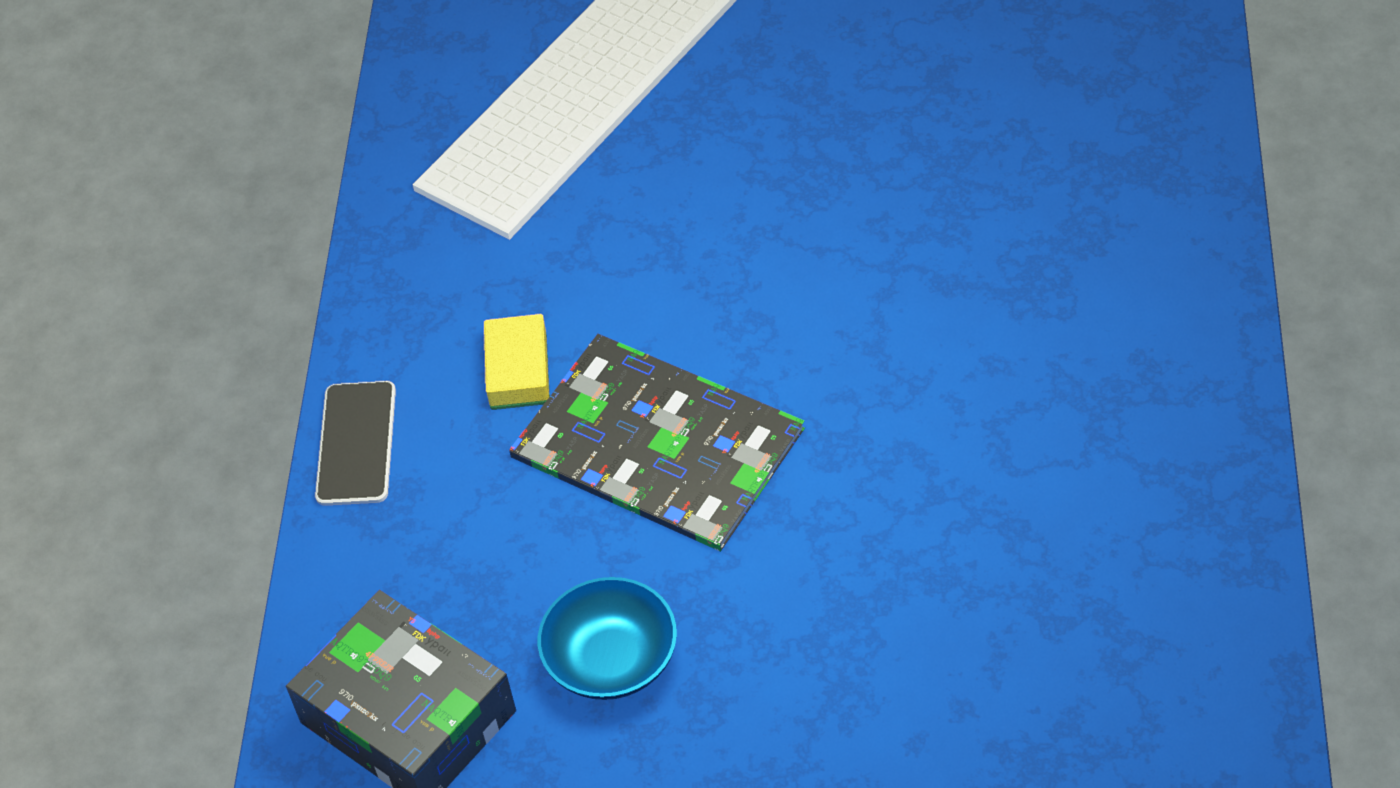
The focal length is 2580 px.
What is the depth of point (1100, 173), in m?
2.68
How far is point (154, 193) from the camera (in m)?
4.04
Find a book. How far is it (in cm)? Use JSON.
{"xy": [658, 441], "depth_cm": 250.4}
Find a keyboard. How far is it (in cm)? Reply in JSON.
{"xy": [564, 108], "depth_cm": 278.0}
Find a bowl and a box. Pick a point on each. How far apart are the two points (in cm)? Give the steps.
Bowl: pixel (607, 638), depth ≈ 238.2 cm
Box: pixel (402, 696), depth ≈ 228.8 cm
Gap across the image ≈ 18.4 cm
Depth gap = 238.2 − 228.8 = 9.4 cm
Total distance = √(gap across the image² + depth gap²) = √(18.4² + 9.4²) = 20.7 cm
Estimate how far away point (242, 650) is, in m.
3.51
